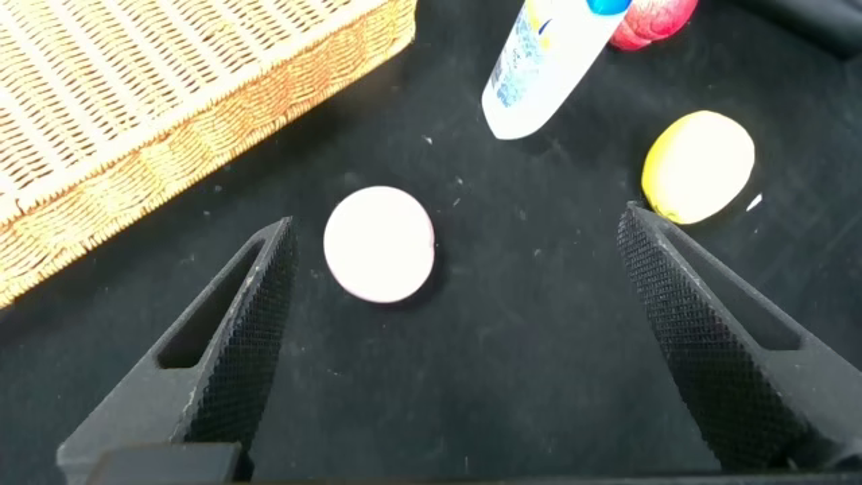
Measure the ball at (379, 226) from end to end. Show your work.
True size ~ 6.7 cm
Edges: (379, 186), (379, 302)
Apparent size = 302 - 186 = 116 px
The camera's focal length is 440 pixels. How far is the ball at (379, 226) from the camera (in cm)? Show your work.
Depth = focal length * true size / apparent size = 440 * 6.7 / 116 = 25.4 cm
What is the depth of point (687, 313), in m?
0.091
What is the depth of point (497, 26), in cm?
35.1
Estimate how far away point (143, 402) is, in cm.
6.7
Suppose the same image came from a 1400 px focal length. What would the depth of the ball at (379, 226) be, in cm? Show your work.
Depth = focal length * true size / apparent size = 1400 * 6.7 / 116 = 80.9 cm
